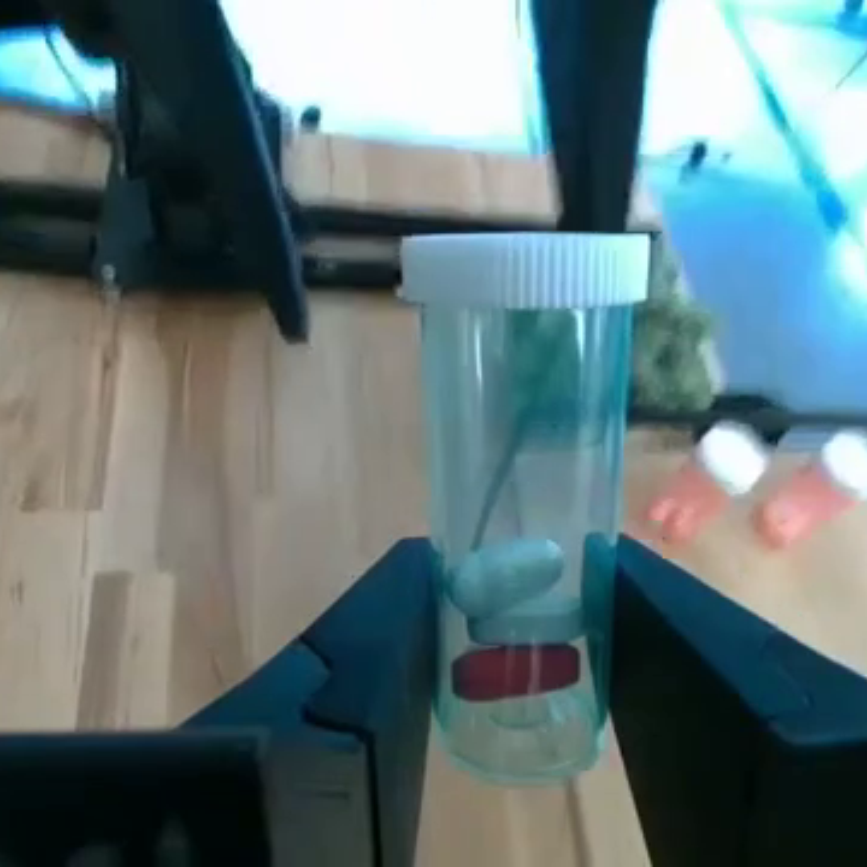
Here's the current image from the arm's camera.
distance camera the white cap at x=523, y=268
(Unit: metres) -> 0.079 metres
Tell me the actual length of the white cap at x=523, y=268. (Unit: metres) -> 0.027 metres
